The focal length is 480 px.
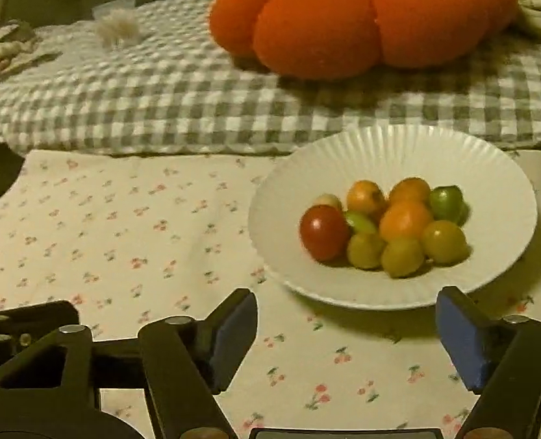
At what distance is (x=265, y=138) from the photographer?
1.597ft

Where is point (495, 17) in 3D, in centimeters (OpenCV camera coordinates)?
(23.3, -21.4, 44.0)

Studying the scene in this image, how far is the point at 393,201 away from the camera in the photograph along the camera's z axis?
365 mm

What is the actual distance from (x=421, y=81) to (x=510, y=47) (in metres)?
0.153

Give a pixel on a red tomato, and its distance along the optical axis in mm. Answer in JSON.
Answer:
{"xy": [325, 231], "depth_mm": 328}

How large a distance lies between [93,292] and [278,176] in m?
0.186

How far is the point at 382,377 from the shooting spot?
277mm

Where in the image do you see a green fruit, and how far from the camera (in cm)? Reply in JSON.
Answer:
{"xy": [446, 202], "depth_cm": 33.5}

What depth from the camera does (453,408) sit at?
0.809 ft

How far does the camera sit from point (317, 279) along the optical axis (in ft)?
1.028

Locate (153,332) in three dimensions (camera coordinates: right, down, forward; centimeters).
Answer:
(-2.4, 2.3, 9.4)

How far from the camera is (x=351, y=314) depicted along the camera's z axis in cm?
32.0

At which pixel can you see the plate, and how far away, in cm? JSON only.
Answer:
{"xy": [503, 246], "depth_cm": 29.2}

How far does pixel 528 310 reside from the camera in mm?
283

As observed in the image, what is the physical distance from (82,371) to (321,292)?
22.5 cm

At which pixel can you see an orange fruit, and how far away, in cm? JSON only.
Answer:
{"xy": [406, 220], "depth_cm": 32.7}

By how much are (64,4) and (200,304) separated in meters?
1.091

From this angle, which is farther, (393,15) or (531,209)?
(393,15)

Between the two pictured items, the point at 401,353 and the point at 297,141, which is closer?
the point at 401,353

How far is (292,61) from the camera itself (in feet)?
1.483
